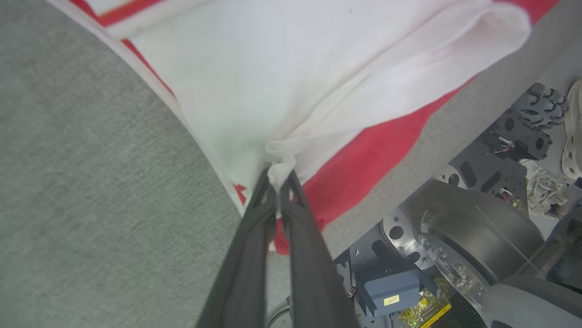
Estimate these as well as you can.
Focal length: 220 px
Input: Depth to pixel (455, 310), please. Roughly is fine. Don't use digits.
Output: Four hundred forty-six millimetres
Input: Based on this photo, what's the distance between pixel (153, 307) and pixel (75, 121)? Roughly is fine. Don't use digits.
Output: One hundred six millimetres
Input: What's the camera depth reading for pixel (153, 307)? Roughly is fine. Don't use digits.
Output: One hundred twenty-one millimetres
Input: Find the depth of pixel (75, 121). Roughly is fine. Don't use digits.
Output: Ninety millimetres
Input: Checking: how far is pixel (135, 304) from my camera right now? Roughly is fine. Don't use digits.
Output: One hundred seventeen millimetres
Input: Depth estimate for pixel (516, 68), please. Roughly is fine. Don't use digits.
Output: One hundred fifty-four millimetres
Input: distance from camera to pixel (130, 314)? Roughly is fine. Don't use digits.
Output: One hundred eighteen millimetres
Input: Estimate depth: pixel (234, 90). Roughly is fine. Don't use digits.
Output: One hundred three millimetres
